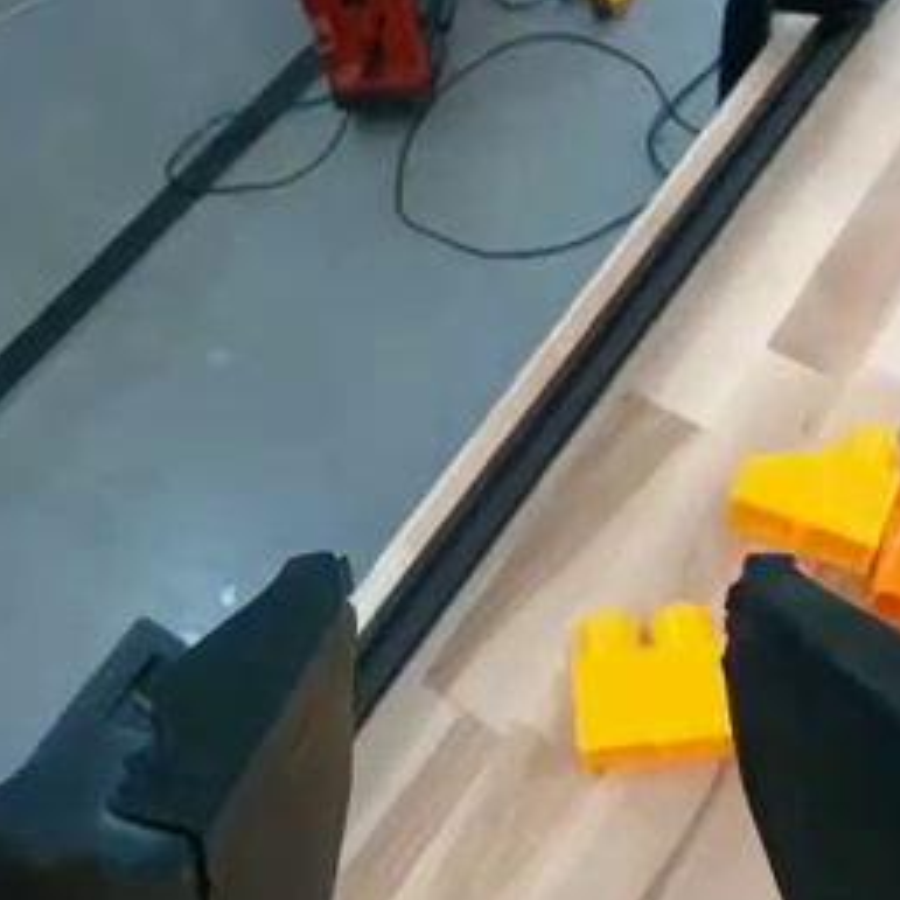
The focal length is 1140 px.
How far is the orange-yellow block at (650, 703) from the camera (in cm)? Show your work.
True size ≈ 4.9 cm
Endpoints: (643, 635), (656, 761)
Size in pixels = √((656 − 643)² + (761 − 635)²) = 127 px
Depth = focal length × true size ÷ size in pixels = 1140 × 4.9 ÷ 127 = 44.0 cm
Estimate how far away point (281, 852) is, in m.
0.075
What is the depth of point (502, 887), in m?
0.449
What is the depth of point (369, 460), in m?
1.545
